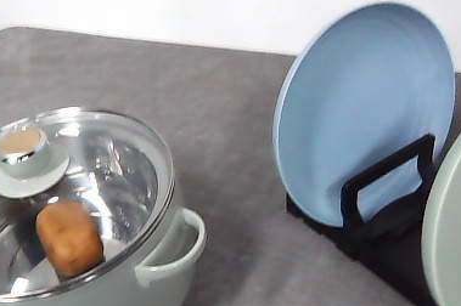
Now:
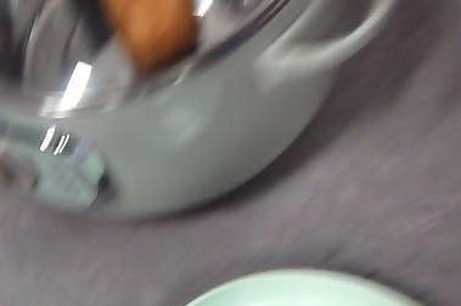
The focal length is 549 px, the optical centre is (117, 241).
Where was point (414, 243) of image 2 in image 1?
out of view
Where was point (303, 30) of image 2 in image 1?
[162, 251]
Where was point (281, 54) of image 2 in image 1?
[151, 264]
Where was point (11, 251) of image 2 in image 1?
out of view
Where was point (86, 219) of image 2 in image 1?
out of view
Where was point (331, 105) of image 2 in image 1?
[196, 298]
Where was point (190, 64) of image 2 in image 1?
[95, 270]
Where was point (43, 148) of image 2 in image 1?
out of view
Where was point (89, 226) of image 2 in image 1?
out of view
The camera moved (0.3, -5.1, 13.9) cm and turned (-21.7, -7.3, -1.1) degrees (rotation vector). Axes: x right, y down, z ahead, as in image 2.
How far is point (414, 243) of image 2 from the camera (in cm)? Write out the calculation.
Same point in image 1: out of view, so can't triangulate
Depth ≈ 32.4 cm
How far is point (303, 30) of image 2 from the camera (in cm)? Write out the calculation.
Same point in image 1: (162, 251)
Lens distortion: small
With the camera's turn undone = (162, 251) rotated by (21.7, 7.3, 1.1) degrees = (242, 33)
Disparity in x = 242 - 303 = -61 px
Pixels from centre = 242 - 117 = 125 px
Depth = (focal length * move right - pixels from centre * move ahead) / disparity = (549 * 0.3 - 125 * 13.9) / (-61) = (164.7 - 1737.5) / (-61) = -1572.8 / (-61) = 25.8 cm
